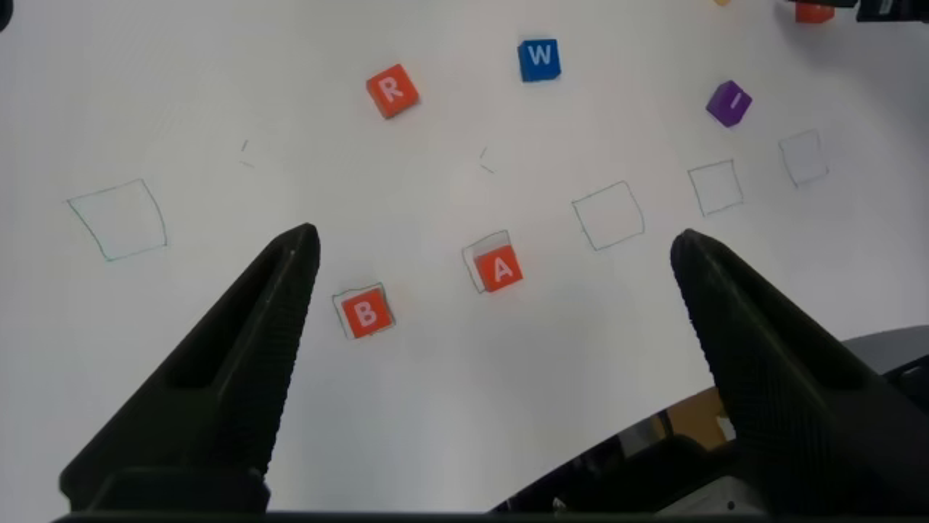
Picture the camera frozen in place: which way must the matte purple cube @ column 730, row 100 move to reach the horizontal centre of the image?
left
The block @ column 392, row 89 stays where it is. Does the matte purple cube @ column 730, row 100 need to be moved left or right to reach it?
left
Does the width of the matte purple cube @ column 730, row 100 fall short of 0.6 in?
no
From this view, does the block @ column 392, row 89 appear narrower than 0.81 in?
no
